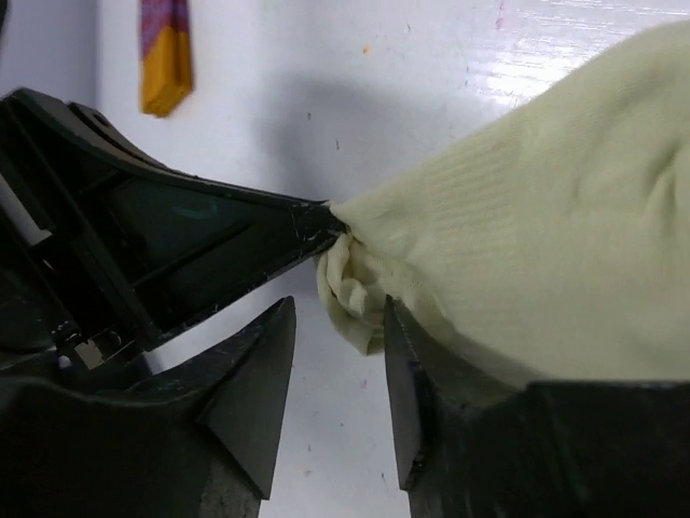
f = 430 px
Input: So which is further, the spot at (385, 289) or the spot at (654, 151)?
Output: spot at (385, 289)
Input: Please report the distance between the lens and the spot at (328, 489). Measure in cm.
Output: 20.6
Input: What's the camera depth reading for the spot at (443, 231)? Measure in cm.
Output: 13.2
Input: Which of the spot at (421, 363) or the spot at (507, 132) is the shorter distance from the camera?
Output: spot at (421, 363)
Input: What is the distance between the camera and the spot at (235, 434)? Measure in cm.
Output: 7.6
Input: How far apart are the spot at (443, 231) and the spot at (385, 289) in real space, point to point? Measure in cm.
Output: 3.4
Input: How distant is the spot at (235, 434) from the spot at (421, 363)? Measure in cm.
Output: 3.9
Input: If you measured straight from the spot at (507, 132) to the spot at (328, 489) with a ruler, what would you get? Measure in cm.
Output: 18.2
